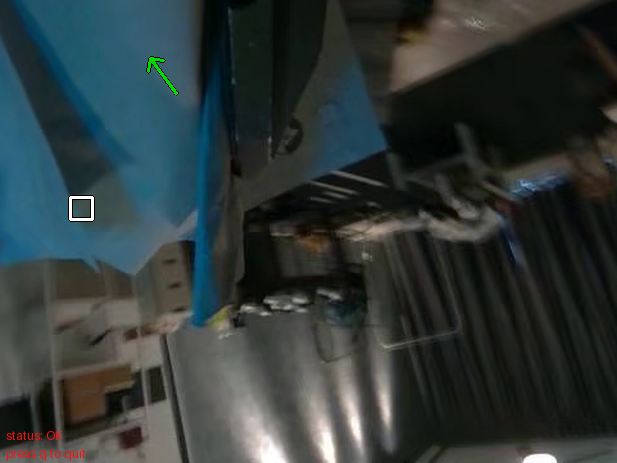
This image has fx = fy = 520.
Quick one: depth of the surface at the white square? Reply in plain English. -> The camera is 10.8 cm from the surface at the white square.
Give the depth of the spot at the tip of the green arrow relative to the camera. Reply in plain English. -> The spot at the tip of the green arrow sits about 8.0 cm away.
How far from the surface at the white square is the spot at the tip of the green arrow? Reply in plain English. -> My estimate is 4.3 cm.
